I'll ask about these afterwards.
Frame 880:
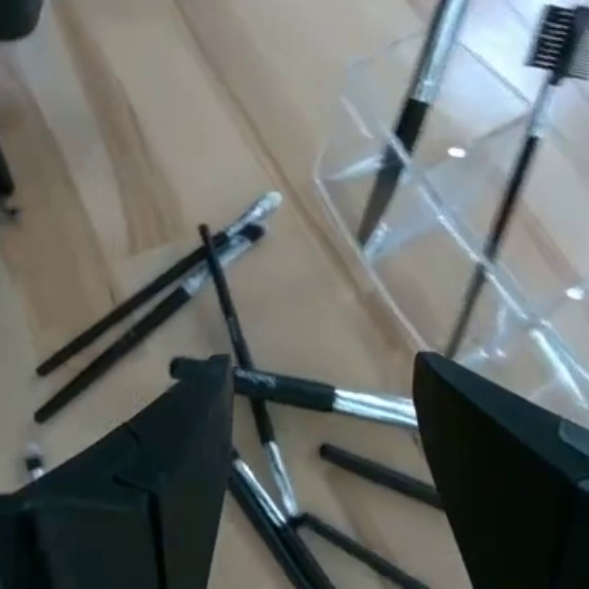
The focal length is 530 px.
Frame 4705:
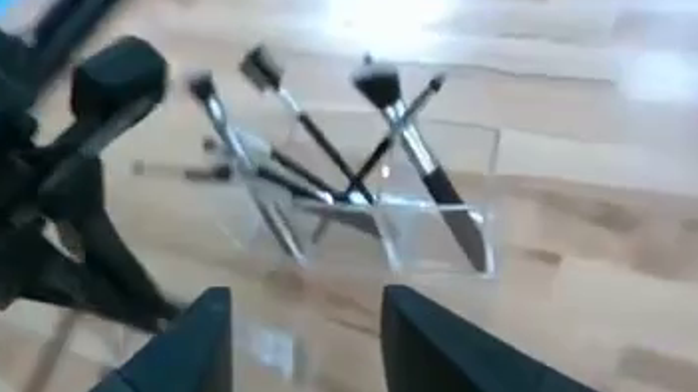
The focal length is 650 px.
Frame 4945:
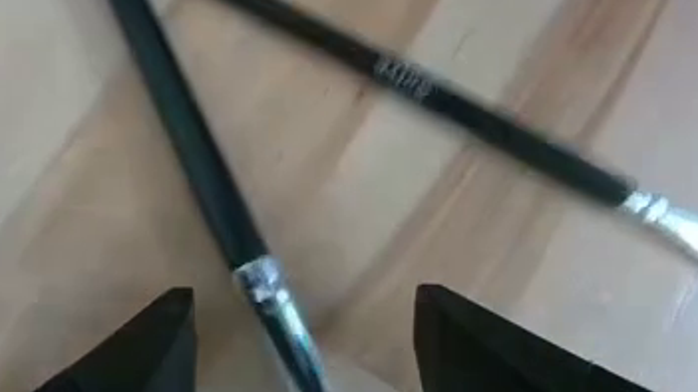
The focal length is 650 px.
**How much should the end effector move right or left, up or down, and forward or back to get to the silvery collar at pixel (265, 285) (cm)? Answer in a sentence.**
The silvery collar at pixel (265, 285) is 0.9 centimetres left, 0.2 centimetres up and 0.9 centimetres forward.

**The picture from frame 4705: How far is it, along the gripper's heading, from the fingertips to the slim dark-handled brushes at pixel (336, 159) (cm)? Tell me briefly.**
Around 35.4 centimetres to go.

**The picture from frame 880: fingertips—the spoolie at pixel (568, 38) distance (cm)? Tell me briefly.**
Around 17.7 centimetres, I'd say.

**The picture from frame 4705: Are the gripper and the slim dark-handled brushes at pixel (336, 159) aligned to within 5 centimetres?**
Nope

